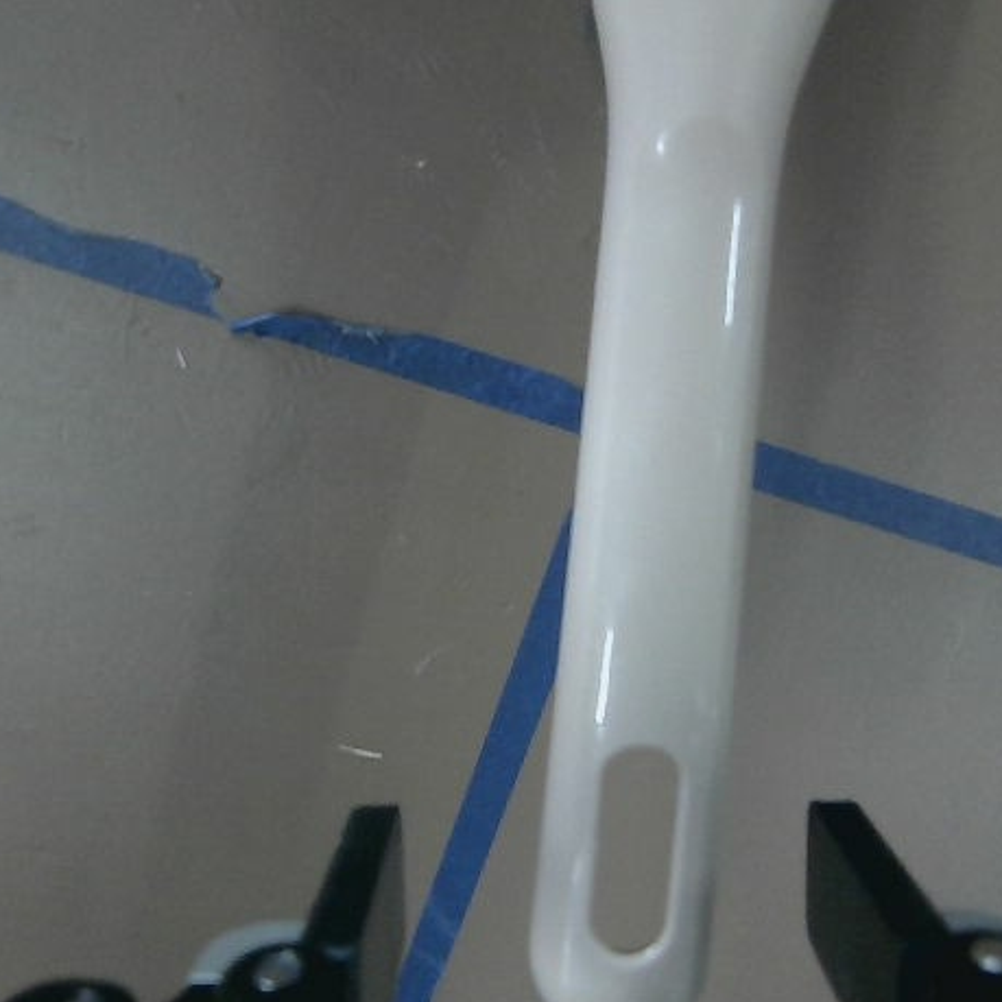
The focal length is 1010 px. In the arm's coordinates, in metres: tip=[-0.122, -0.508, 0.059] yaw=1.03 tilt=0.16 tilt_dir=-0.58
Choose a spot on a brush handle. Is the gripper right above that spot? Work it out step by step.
Brush handle: at (706, 40)
Spot straight below the gripper: (605, 859)
Gap right in the image ≈ 0.013 m
Gap up in the image ≈ 0.120 m
Image right, in the arm's axes = (cos(yaw), sin(yaw)) = (cos(1.03), sin(1.03)) = (0.515, 0.857)
Image up, in the arm's axes = (-sin(yaw), cos(yaw)) = (-0.857, 0.515)
Move = gap right × image right + gap up × image up = 0.013 × (0.515, 0.857) + 0.120 × (-0.857, 0.515) = (-0.096, 0.073) m
Target = tip + move = (-0.122, -0.508) + (-0.096, 0.073) = (-0.218, -0.435) m
Length of the move = √((-0.096)² + 0.073²) = 0.121 m
Lined up (within 0.02 m)? 0.121 ≥ 0.02, so no
